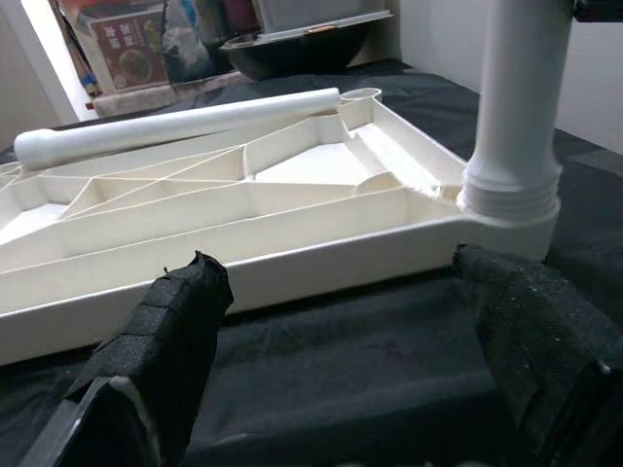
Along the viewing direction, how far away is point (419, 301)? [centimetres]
19.8
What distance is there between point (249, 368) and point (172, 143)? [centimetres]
30.4
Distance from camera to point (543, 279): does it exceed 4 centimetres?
yes
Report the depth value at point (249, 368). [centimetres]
18.1
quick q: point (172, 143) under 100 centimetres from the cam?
yes
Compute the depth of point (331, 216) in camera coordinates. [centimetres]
22.1
